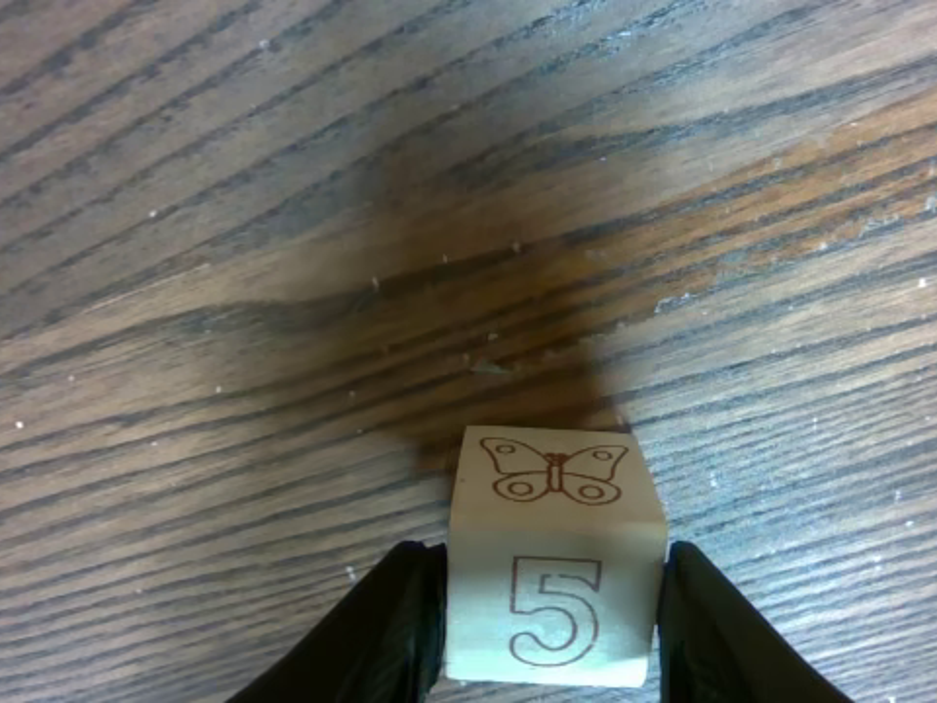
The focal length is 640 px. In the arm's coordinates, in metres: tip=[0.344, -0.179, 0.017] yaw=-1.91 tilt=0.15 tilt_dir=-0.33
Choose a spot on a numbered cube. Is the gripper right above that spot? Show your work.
Numbered cube: pixel (557, 543)
Spot straight below the gripper: (525, 577)
Error right in the picture ≈ 0.004 m
Error up in the picture ≈ 0.010 m
Picture right, in the arm's axes = (cos(yaw), sin(yaw)) = (cos(-1.91), sin(-1.91)) = (-0.333, -0.943)
Picture up, in the arm's axes = (-sin(yaw), cos(yaw)) = (0.943, -0.333)
Move = error right · picture right + error up · picture up = 0.004 · (-0.333, -0.943) + 0.010 · (0.943, -0.333) = (0.008, -0.007) m
Goal = tip + move = (0.344, -0.179) + (0.008, -0.007) = (0.352, -0.186) m
Length of the move = √(0.008² + (-0.007)²) = 0.011 m
Lined up (within 0.02 m)? 0.011 < 0.02, so yes
